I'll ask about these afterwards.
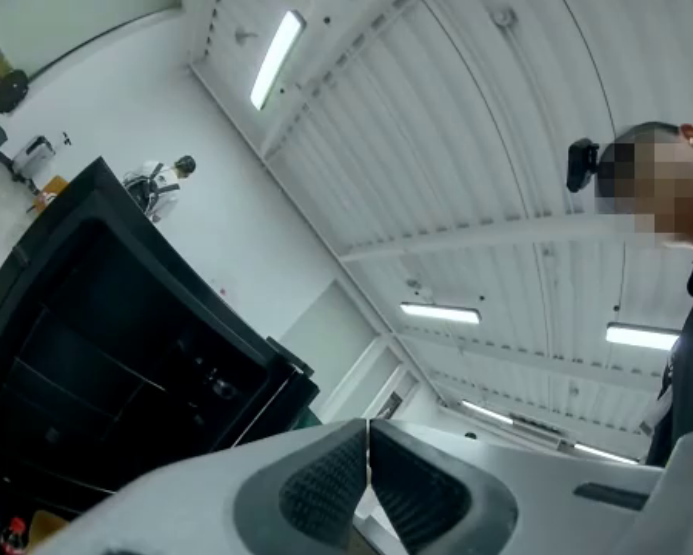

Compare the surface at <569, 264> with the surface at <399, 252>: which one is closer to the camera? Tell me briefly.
The closer one is the surface at <569, 264>.

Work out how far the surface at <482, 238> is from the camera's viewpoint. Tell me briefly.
I'd say 166 cm.

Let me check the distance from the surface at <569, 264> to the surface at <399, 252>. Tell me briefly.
It comes to 160 cm.

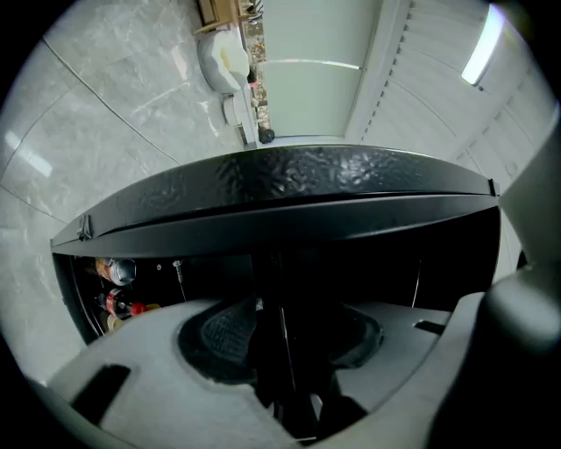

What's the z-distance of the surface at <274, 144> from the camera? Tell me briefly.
It's 282 cm away.

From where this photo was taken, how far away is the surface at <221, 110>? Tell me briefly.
It's about 144 cm away.

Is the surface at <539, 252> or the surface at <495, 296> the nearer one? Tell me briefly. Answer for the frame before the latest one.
The surface at <539, 252> is the nearer one.

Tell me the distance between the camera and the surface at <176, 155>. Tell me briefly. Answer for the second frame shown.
Looks like 70 cm.

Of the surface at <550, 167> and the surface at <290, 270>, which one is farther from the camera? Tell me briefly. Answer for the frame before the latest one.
The surface at <290, 270> is more distant.

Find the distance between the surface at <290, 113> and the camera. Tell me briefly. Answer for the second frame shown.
231 cm, roughly.

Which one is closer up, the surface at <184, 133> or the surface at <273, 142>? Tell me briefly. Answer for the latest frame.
the surface at <184, 133>

